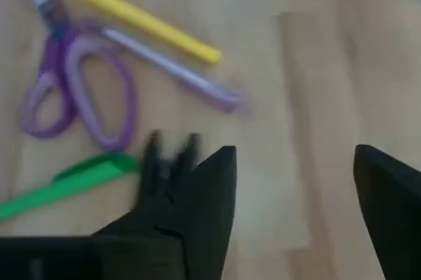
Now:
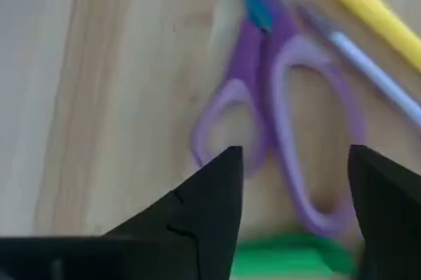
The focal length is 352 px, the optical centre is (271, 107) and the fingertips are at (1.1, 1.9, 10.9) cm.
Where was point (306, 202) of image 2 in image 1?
[99, 134]
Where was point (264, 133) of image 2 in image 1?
[66, 100]
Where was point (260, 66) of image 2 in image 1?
[58, 59]
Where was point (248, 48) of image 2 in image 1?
[51, 51]
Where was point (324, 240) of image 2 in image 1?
[114, 153]
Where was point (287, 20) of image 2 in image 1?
[72, 29]
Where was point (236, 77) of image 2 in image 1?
[45, 70]
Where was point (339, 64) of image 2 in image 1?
[113, 47]
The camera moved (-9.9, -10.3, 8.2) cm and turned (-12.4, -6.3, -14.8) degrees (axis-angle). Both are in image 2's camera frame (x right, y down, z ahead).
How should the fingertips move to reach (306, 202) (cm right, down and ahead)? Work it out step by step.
Same point in image 1: (99, 134)
Lens distortion: small
Without the rotation = (99, 134) rotated by (12.4, 6.3, 14.8) degrees = (150, 20)
Parallax in y = 20 - 202 = -182 px
Pixels from centre = 20 - 107 = -87 px
Depth = (focal length * move down - pixels from centre * move ahead) / parallax = (352 * (-10.3) - (-87) * 8.2) / (-182) = (-3625.6 - (-713.4)) / (-182) = -2912.2 / (-182) = 16.0 cm
Right of the camera = (x - centre x) * depth / focal length = (306 - 271) * 16.0 / 352 = 1.6 cm
Down from the camera = (y - centre y) * depth / focal length = (202 - 107) * 16.0 / 352 = 4.3 cm
Offset = (right, down, depth) - fingertips = (1.6, 4.3, 16.0) - (1.1, 1.9, 10.9) = (0.5, 2.4, 5.1) cm
Between the fingers? no
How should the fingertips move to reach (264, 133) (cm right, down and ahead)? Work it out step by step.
Same point in image 1: (66, 100)
Lens distortion: small
Without the rotation = (66, 100) rotated by (12.4, 6.3, 14.8) degrees = (125, -22)
Parallax in y = -22 - 133 = -155 px
Pixels from centre = -22 - 107 = -129 px
Depth = (focal length * move down - pixels from centre * move ahead) / parallax = (352 * (-10.3) - (-129) * 8.2) / (-155) = (-3625.6 - (-1057.8)) / (-155) = -2567.8 / (-155) = 16.6 cm
Right of the camera = (x - centre x) * depth / focal length = (264 - 271) * 16.6 / 352 = -0.3 cm
Down from the camera = (y - centre y) * depth / focal length = (133 - 107) * 16.6 / 352 = 1.2 cm
Offset = (right, down, depth) - fingertips = (-0.3, 1.2, 16.6) - (1.1, 1.9, 10.9) = (-1.4, -0.7, 5.7) cm
Between the fingers? no
